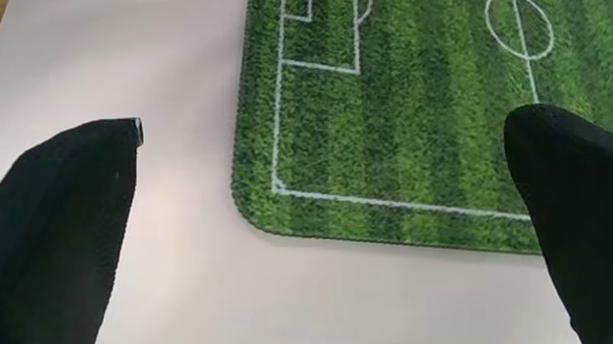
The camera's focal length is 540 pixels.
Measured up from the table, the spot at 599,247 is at 9.7 centimeters.
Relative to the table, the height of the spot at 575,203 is 9.4 centimeters.
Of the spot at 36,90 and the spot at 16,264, the spot at 16,264 is higher.
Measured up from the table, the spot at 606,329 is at 9.3 centimeters.
